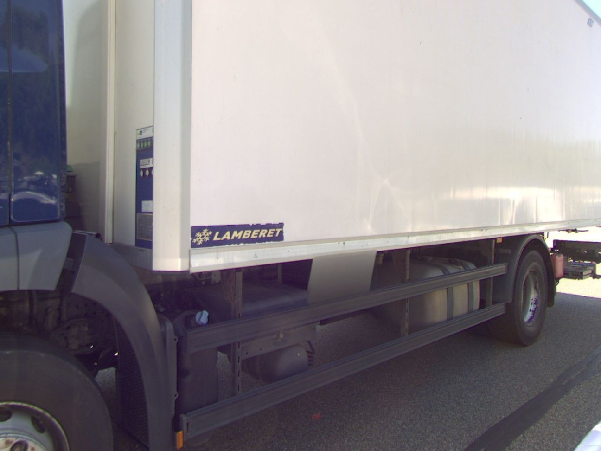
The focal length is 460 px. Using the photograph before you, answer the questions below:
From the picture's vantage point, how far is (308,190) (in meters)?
2.54

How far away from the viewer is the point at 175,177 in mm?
2293

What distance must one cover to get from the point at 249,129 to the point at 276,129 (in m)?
0.26

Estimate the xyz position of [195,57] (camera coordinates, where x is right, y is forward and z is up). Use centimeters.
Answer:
(-46, 196, 72)

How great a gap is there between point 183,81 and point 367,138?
4.48ft

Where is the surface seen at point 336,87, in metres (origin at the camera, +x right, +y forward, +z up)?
(0.21, 2.71, 0.77)

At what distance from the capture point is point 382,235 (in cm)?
302

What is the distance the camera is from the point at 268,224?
2336 millimetres

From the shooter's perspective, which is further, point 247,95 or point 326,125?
point 326,125

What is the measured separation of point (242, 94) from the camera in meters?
2.11

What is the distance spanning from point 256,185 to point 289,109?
48 centimetres

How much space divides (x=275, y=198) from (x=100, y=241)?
3.40 ft

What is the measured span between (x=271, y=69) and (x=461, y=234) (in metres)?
2.30

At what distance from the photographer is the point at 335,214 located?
274cm

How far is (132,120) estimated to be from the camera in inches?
90.7

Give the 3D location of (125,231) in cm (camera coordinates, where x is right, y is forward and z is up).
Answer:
(-93, 236, -3)

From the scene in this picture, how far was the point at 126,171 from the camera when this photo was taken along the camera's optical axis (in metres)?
2.34

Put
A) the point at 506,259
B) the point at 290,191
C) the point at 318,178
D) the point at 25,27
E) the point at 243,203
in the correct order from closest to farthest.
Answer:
the point at 25,27, the point at 243,203, the point at 290,191, the point at 318,178, the point at 506,259

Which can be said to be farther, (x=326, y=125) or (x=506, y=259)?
(x=506, y=259)

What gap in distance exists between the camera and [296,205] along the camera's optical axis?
8.22 feet

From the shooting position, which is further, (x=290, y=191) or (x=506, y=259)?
(x=506, y=259)

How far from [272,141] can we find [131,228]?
87 cm

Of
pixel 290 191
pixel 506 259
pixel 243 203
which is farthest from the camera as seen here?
pixel 506 259
